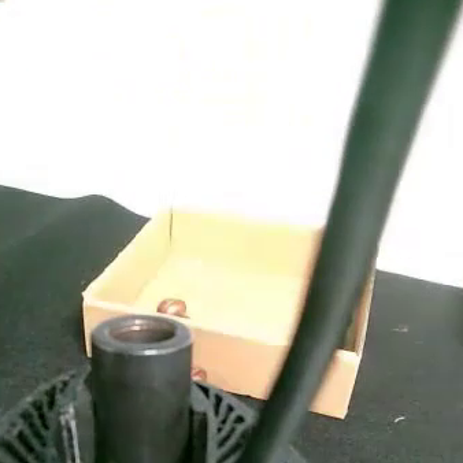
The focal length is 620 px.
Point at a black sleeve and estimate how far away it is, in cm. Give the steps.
Location: (140, 411)
Endpoints: (94, 419), (191, 421)
Size in the image = √((191 − 94)² + (421 − 419)²) = 97 px
True size ≈ 1.8 cm
Distance from the camera = focal length × true size ÷ size in the image = 620 × 1.8 ÷ 97 = 11.5 cm
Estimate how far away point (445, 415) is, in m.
0.320
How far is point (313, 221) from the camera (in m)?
0.458
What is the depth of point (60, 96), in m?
0.499
